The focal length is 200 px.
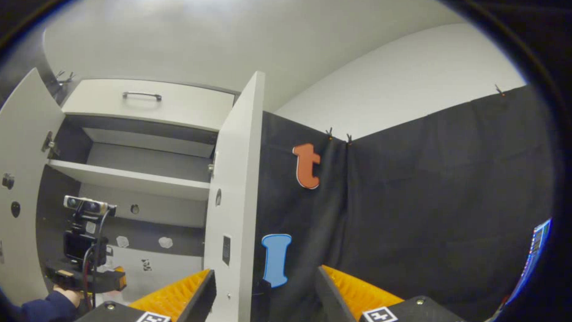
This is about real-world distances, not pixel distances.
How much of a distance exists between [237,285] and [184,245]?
0.543 metres

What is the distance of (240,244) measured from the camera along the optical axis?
17.8 cm

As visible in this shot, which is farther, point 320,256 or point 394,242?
point 320,256

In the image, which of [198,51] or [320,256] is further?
[198,51]

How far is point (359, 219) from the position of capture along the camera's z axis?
964 mm

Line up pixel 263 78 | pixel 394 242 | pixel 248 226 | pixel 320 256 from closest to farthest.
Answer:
pixel 248 226 < pixel 263 78 < pixel 394 242 < pixel 320 256

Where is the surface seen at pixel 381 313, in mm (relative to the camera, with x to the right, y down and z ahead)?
(49, 76, 57)

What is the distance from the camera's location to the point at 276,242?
800 millimetres

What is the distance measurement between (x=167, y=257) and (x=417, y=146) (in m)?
1.241

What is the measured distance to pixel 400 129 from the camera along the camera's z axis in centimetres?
97.5

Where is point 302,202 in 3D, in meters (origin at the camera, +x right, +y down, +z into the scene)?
(0.086, 0.227, 0.945)

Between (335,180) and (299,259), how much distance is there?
1.725 ft

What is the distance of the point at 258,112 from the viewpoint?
9.82 inches

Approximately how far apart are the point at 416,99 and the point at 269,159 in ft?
3.375

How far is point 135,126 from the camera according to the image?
401mm

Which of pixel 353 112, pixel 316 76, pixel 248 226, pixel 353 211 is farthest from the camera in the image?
pixel 316 76

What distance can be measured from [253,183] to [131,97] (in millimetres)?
468

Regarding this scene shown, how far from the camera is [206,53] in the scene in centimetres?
154.6

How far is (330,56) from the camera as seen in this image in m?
1.657

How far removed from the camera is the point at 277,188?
89.6 centimetres

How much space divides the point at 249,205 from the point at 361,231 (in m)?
0.929

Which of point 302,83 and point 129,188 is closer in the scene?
point 129,188

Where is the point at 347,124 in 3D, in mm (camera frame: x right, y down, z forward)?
(471, -321, 1436)
